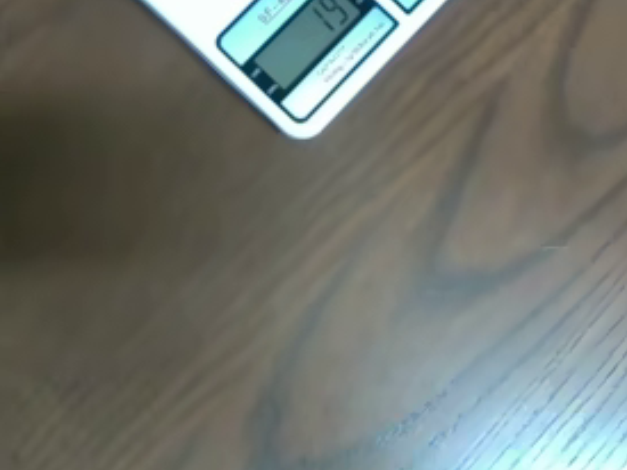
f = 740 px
Operator: How far apart, point to point, are pixel <587, 359> and pixel <204, 277> in mm? Reply in plain English.
Robot: The distance is about 178mm.
Operator: Distance of pixel <256, 352> relative to pixel <10, 156> in mm? Reply in plain English.
Robot: They're about 148mm apart.
Operator: How far is pixel <10, 156> from me, looking through this camera in mm? Reply in plain English.
Robot: Its depth is about 346mm.
